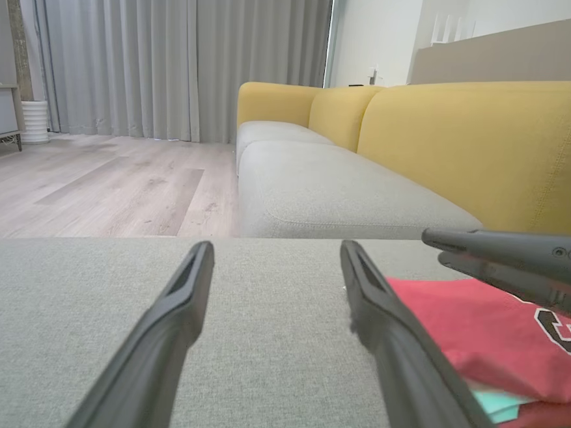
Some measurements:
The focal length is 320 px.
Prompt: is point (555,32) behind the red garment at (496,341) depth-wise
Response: yes

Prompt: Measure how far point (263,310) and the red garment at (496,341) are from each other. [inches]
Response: Around 7.4 in.

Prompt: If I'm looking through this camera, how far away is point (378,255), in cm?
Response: I'd estimate 43.4 cm.

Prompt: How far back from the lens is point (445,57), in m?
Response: That's 1.527 m.

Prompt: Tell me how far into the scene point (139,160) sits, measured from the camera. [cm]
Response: About 248.9 cm from the camera.

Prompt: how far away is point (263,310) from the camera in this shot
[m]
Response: Depth: 0.292 m.

